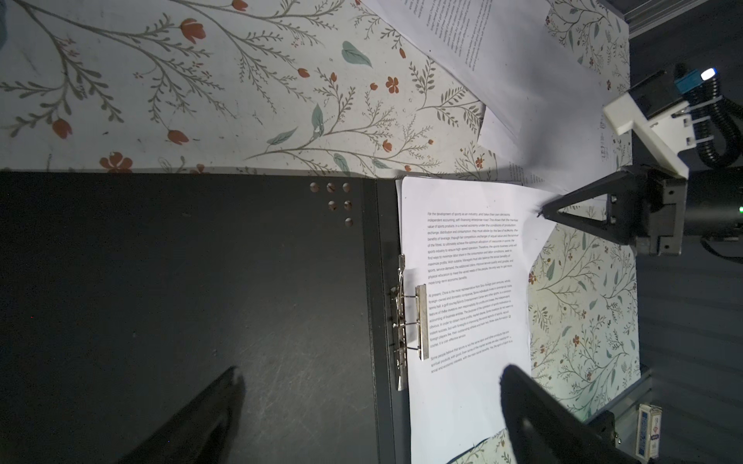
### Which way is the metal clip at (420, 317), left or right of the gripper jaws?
right

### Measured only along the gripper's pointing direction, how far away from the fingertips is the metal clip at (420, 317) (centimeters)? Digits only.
13.0

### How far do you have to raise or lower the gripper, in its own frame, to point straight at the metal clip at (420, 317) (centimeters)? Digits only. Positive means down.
9.5

